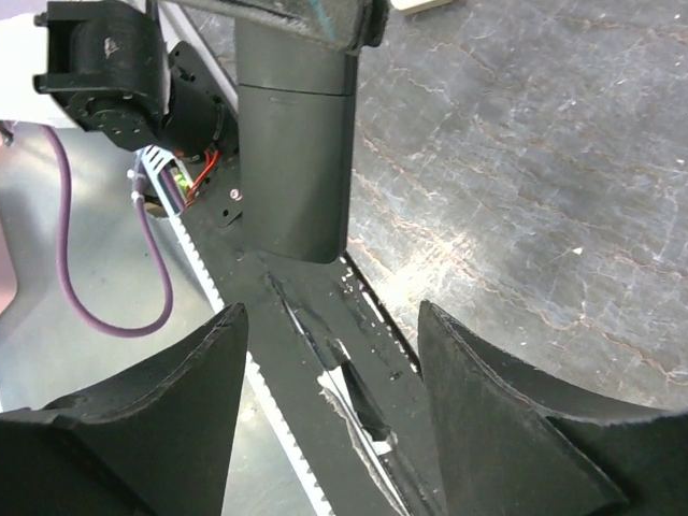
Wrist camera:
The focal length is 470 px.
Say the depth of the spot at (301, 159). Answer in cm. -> 14.6 cm.
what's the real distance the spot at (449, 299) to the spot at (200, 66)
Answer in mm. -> 325 mm.
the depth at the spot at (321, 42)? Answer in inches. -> 4.8 in.
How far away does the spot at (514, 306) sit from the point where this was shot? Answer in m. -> 0.301 m.
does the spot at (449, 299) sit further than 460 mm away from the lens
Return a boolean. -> False
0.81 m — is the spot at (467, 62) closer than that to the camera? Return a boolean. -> True
